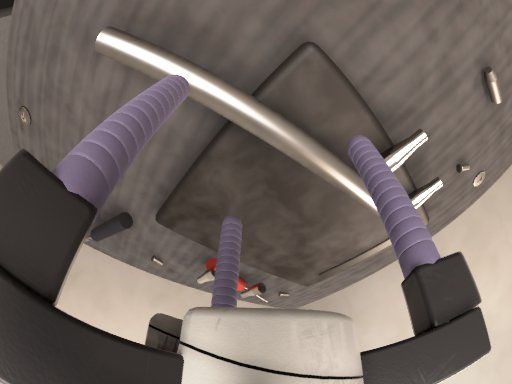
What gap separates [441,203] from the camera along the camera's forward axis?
29.8cm

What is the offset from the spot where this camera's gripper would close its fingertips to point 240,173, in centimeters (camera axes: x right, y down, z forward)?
(-1.8, 0.4, 9.8)

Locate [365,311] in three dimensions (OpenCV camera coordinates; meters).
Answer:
(1.042, 1.137, 1.621)

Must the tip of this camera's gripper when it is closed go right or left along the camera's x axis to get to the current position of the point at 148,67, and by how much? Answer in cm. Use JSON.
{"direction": "left", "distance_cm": 8.7}

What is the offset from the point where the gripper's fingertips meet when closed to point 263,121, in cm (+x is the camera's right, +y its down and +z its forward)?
(0.5, -3.2, 2.6)

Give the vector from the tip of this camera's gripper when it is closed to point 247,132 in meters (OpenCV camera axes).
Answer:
(-0.009, -0.034, 0.063)

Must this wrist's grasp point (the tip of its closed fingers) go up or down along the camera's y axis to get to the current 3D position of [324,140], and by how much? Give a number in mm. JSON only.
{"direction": "up", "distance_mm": 28}

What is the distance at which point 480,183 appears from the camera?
10.03 inches

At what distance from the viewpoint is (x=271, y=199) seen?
264 mm

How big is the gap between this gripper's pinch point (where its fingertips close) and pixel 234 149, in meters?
0.08

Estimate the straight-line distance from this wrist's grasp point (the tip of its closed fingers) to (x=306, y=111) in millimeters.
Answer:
83

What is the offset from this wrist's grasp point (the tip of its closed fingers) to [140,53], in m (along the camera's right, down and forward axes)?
(-0.093, -0.086, -0.011)

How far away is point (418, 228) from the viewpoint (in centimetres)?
6.5

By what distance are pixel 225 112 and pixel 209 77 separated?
3.2cm

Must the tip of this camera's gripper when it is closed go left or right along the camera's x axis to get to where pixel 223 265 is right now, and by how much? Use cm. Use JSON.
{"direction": "left", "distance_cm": 2.3}

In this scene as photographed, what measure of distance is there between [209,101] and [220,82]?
1.8cm

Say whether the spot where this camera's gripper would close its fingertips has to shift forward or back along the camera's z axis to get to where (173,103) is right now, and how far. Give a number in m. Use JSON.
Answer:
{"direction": "back", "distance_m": 0.056}

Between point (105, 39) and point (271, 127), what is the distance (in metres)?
0.17

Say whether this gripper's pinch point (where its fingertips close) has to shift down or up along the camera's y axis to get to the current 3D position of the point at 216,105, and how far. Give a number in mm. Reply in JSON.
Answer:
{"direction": "up", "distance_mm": 44}

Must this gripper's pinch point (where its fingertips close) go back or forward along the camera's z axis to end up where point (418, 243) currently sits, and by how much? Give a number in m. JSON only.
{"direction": "back", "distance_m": 0.078}
